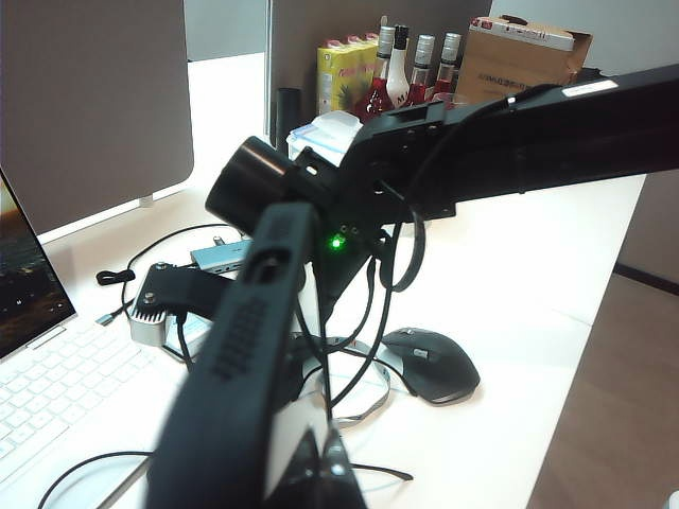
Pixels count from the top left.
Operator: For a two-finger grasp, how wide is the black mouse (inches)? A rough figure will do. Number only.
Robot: 3
